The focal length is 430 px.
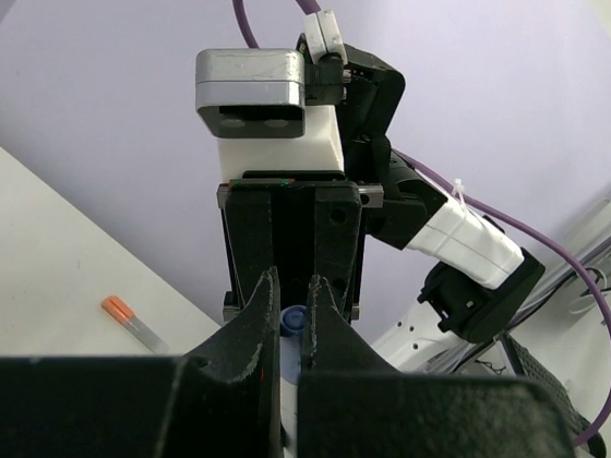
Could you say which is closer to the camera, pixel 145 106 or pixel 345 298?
pixel 345 298

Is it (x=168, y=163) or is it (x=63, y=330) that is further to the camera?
(x=168, y=163)

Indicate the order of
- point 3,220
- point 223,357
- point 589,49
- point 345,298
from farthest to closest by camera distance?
point 589,49 → point 3,220 → point 345,298 → point 223,357

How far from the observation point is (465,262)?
1.369 ft

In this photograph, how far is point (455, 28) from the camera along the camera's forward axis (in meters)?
0.717

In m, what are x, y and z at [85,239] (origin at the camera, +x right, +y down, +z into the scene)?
(-0.359, 0.017, 0.704)

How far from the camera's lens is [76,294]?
0.598 metres

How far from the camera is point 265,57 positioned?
0.161 meters

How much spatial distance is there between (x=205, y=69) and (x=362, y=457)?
157 mm

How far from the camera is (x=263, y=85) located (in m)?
0.159

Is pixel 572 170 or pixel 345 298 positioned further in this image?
pixel 572 170

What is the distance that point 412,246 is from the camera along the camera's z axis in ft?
1.178

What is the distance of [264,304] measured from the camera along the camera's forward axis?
0.112 meters

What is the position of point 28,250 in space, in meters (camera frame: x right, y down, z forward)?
(-0.381, 0.029, 0.595)

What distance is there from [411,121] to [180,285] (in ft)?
1.760

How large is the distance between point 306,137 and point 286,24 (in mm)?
591

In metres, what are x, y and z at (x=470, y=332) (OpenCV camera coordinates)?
(0.188, 0.117, 0.478)

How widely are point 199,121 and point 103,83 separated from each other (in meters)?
0.173

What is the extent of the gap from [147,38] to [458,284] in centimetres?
62.6

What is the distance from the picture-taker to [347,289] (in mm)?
204

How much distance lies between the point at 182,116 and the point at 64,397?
2.541ft

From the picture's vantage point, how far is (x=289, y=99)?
15.9 centimetres

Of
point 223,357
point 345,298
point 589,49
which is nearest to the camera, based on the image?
point 223,357
